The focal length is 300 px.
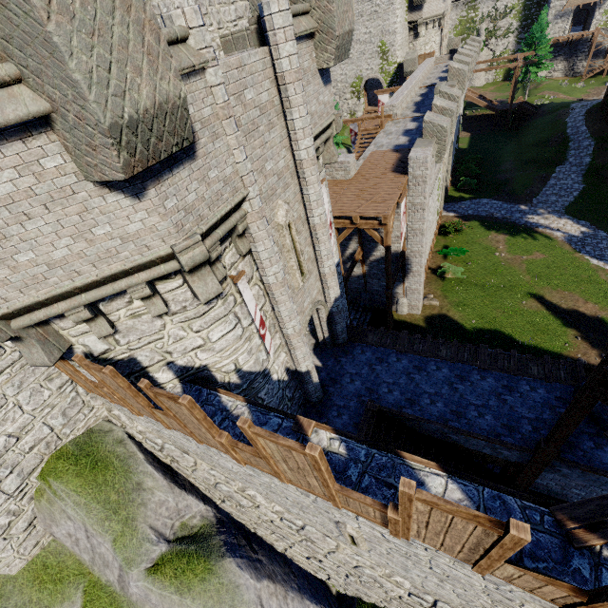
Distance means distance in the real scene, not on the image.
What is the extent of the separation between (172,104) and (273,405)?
809 cm

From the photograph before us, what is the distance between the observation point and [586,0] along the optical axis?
4734cm

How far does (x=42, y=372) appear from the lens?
7340 millimetres

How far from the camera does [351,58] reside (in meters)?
38.8

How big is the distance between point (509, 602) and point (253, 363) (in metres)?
6.51

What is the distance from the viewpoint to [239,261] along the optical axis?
23.3 ft

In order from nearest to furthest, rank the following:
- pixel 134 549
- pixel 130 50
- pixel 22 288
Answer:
pixel 130 50 < pixel 22 288 < pixel 134 549

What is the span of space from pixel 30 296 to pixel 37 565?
787 cm

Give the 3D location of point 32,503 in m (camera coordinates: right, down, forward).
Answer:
(-6.74, 4.97, 7.55)

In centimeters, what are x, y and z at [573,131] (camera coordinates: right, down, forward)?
(2913, -1865, 3288)

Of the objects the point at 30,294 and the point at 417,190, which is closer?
the point at 30,294

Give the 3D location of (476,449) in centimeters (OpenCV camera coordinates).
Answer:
(585, 495, 1031)

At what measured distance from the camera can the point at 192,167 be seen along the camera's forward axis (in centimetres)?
494

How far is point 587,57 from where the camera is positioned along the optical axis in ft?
168

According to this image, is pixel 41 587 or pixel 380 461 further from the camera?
pixel 41 587

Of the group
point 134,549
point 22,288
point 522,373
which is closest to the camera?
point 22,288

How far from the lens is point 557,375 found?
10.6m

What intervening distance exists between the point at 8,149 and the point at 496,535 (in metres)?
6.81

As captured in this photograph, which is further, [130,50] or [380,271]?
[380,271]

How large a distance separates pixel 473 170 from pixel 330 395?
115 feet

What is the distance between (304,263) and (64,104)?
22.7 feet

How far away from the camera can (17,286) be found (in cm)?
451

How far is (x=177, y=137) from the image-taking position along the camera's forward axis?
166 inches
